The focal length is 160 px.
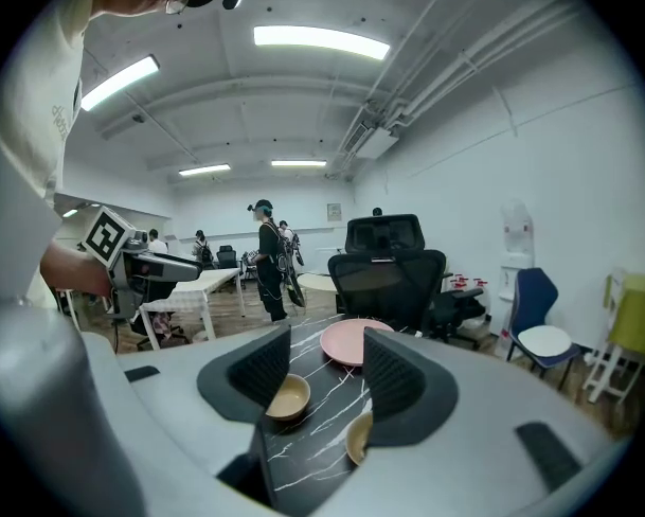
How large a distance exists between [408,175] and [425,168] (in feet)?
1.370

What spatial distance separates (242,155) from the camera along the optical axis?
10.983 ft

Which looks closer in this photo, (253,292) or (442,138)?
(442,138)

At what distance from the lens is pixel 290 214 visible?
4523 millimetres

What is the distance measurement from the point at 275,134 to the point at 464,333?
4.555 m

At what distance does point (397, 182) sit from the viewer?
276.7 centimetres

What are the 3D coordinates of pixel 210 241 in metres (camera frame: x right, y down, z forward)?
(-3.289, -0.488, 4.113)

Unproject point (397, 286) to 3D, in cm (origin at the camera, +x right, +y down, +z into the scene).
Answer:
(32.6, 12.4, 65.4)

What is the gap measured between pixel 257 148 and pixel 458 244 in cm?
442.3

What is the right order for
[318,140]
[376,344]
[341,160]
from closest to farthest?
[376,344] < [318,140] < [341,160]

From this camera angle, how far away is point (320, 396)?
1.006ft

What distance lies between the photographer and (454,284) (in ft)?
5.065

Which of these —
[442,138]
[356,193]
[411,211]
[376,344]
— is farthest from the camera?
[356,193]

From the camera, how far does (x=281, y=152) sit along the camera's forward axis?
3498 mm

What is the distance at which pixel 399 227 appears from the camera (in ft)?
1.861

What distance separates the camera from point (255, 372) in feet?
0.208

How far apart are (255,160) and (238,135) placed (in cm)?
106.4

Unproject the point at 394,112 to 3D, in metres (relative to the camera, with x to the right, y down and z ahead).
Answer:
(1.069, -2.145, 1.723)

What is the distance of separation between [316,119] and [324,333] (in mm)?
3511

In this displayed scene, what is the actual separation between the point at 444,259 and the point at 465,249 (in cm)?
167.8

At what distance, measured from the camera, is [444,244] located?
6.375ft

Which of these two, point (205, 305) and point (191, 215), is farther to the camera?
point (191, 215)

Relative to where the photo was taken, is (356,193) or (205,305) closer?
(205,305)
